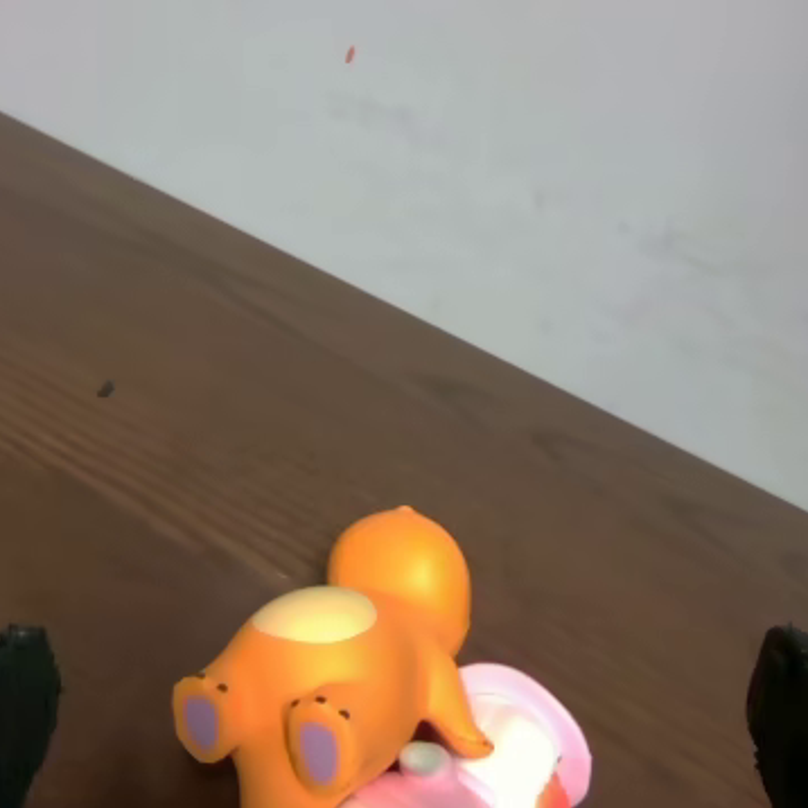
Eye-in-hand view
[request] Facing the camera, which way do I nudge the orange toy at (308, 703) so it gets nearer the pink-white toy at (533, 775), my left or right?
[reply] Left
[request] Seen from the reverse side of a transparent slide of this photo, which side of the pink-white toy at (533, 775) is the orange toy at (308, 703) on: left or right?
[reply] Right
